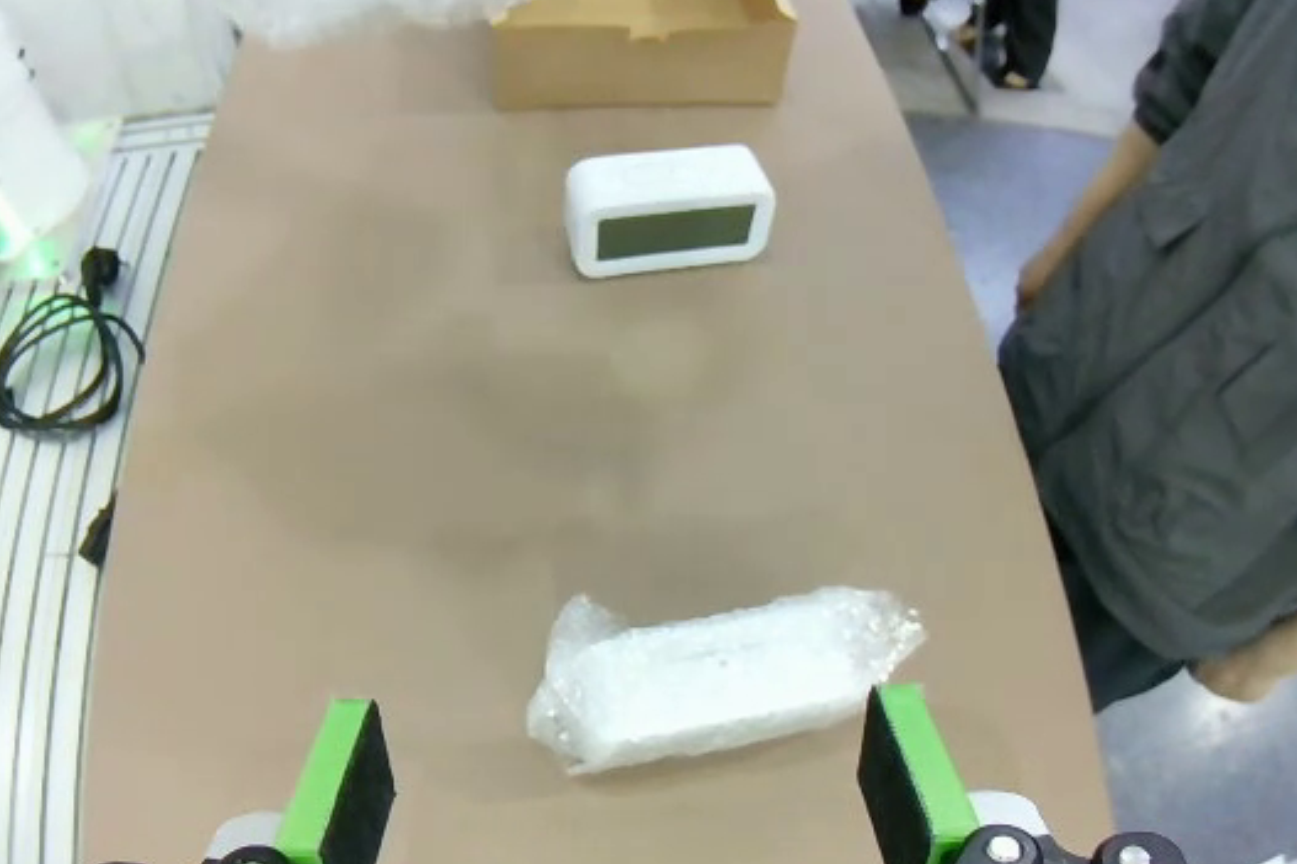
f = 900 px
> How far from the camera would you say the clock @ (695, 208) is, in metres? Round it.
0.57
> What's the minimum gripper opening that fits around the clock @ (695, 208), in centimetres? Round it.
8
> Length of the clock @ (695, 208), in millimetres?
140
